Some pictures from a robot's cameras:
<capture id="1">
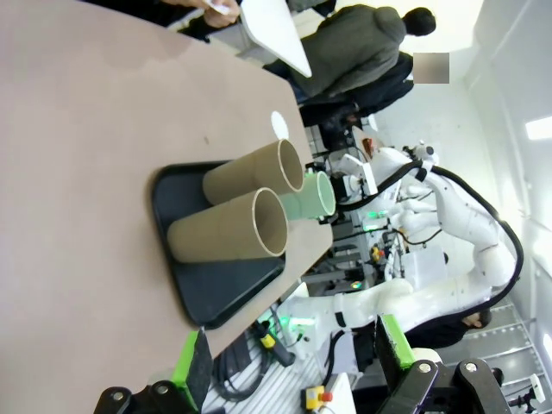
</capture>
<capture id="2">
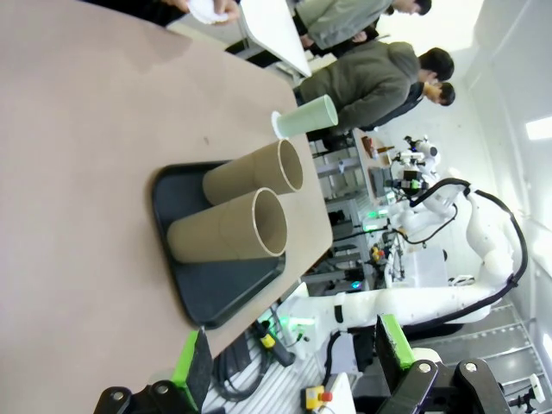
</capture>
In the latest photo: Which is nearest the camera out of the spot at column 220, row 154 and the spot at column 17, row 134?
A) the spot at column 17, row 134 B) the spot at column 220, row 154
A
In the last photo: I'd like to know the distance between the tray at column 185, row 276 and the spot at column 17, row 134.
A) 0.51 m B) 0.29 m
B
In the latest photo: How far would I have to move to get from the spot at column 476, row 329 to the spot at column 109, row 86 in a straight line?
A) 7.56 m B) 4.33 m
B
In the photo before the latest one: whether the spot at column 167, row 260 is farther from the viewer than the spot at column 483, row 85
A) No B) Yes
A
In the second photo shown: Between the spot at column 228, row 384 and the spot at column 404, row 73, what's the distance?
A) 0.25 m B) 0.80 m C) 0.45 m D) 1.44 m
D
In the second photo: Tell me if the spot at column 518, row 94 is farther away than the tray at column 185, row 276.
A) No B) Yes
B
